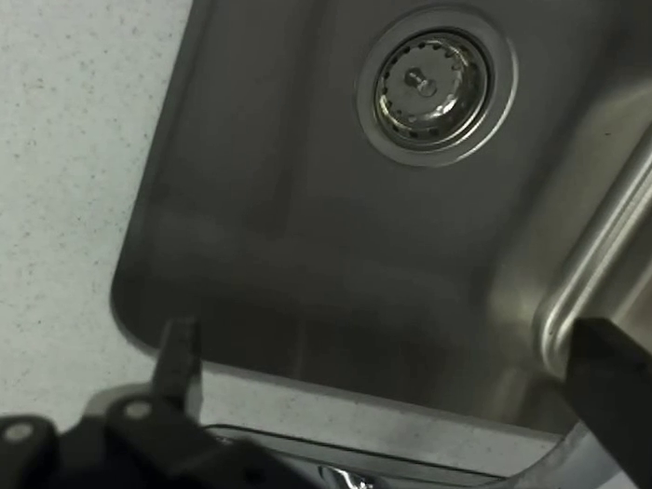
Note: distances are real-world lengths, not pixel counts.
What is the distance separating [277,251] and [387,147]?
113 mm

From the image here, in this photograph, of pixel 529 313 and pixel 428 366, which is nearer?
pixel 428 366

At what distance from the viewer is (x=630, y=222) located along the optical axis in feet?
1.807

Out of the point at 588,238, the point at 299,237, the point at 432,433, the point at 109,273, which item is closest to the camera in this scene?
the point at 109,273

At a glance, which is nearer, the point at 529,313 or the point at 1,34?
the point at 1,34

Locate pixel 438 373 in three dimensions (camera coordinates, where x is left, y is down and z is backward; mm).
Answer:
(-87, 102, -550)

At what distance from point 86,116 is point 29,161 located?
3.5 centimetres

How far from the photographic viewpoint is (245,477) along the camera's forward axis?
90mm

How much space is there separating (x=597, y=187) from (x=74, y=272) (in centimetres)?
40.6

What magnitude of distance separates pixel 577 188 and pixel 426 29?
0.594 ft

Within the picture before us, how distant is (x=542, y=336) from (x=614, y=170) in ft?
0.474

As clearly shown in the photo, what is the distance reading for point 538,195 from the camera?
56.1 cm

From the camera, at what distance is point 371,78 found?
0.494 m

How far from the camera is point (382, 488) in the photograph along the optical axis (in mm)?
429

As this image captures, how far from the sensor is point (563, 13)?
0.488 m

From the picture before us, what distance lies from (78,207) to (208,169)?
0.563 feet

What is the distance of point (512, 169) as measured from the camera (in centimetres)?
54.7

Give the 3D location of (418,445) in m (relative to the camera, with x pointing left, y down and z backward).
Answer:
(-0.058, 0.127, -0.440)

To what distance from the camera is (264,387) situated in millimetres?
397

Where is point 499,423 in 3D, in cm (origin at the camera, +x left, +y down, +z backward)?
(-11.1, 11.6, -45.6)

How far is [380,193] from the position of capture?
1.741 ft

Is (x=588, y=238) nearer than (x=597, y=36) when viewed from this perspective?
No

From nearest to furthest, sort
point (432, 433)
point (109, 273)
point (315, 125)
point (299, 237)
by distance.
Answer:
point (109, 273), point (432, 433), point (315, 125), point (299, 237)
